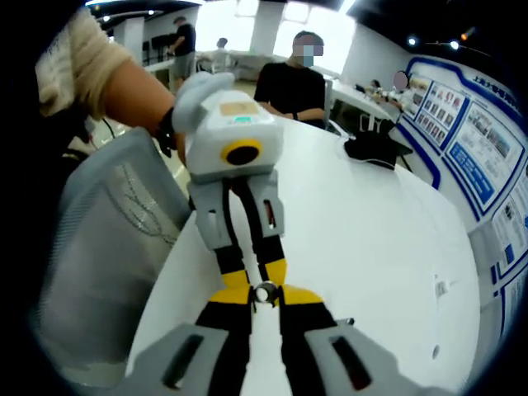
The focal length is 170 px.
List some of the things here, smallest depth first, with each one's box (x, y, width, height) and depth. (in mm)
- small black object: [252, 280, 27, 24], 119 mm
- small black object: [344, 133, 54, 37], 448 mm

